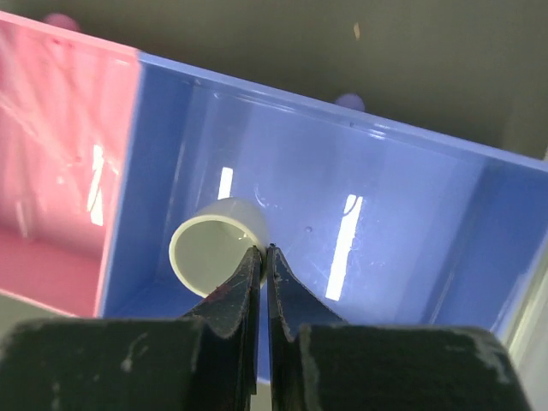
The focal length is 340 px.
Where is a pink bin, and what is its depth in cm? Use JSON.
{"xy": [69, 81], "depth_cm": 24.9}
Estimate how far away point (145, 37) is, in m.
0.238
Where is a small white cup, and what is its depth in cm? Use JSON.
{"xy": [210, 243], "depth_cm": 16.7}
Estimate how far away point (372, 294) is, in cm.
25.6
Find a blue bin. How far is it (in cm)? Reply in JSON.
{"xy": [408, 224], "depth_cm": 24.1}
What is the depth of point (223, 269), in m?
0.167
